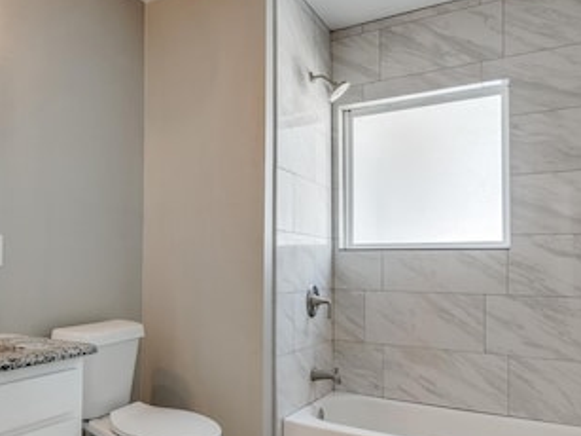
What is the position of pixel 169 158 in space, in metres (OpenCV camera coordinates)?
(-0.63, -0.30, 2.51)

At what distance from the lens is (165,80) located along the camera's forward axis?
2563 mm

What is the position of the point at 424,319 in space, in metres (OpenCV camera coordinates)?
(0.67, 0.55, 2.84)

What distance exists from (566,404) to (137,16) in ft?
9.24

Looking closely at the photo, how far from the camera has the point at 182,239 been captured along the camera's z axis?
2.43 metres

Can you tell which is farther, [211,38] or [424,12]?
[424,12]

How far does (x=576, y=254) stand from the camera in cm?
264

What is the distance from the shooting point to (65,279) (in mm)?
1999

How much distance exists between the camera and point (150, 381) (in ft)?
7.90

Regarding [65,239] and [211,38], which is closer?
[65,239]

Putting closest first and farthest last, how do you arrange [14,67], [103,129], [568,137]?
[14,67]
[103,129]
[568,137]

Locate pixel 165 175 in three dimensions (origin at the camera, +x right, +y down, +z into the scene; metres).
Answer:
(-0.66, -0.22, 2.51)

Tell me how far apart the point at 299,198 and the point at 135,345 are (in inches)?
44.2

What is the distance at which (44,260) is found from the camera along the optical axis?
6.27 ft

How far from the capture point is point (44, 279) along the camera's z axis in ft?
6.24

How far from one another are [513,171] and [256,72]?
1360 millimetres

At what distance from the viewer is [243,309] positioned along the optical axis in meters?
2.27

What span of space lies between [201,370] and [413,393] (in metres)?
1.19

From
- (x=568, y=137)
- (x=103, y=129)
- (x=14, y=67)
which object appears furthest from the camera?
(x=568, y=137)

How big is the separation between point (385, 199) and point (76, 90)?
1.80m

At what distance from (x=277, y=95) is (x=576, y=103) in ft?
4.51

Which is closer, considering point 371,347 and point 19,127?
point 19,127

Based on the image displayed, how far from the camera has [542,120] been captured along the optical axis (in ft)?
9.03
